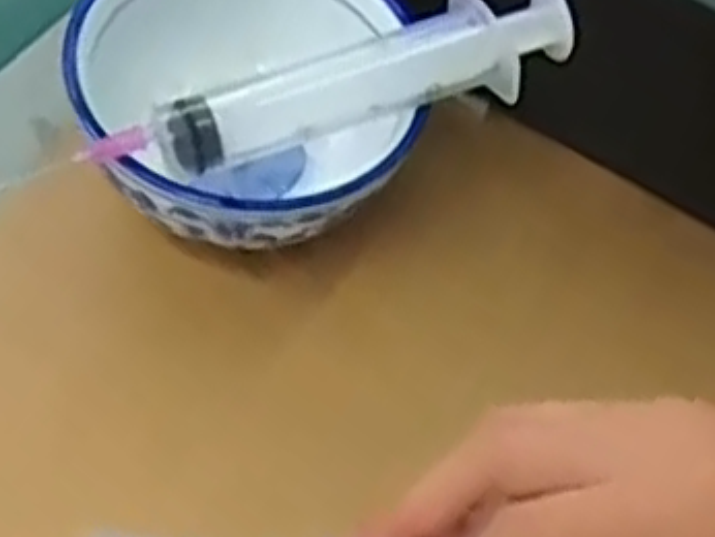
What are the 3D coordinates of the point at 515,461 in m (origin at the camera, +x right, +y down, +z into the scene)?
(0.037, 0.045, 0.297)

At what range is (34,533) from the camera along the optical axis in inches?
13.08

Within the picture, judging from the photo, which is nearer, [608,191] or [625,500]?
[625,500]

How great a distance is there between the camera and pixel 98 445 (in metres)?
0.350

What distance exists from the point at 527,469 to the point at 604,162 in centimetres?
14.6

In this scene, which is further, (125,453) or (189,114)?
(125,453)

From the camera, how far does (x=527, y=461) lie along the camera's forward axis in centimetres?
29.6

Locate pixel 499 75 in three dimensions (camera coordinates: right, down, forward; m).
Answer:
(0.038, -0.052, 0.338)

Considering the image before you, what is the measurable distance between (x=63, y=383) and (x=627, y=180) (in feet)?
0.623

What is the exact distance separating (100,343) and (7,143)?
0.248 ft

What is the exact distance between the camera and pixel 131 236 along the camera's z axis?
35.9cm

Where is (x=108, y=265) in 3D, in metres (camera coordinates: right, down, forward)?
(-0.072, -0.001, 0.356)

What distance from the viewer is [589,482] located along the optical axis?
286 mm

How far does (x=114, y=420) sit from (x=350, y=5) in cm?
14.1

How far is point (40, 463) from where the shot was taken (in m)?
0.340

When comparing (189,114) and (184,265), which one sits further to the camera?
(184,265)

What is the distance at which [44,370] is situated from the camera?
0.346 m

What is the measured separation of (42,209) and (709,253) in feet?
0.688

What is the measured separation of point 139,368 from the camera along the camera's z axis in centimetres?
35.8

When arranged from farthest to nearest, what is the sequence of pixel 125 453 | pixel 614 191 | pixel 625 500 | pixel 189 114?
pixel 614 191, pixel 125 453, pixel 189 114, pixel 625 500

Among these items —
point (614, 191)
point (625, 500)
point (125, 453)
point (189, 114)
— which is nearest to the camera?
point (625, 500)

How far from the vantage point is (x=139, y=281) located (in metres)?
0.360
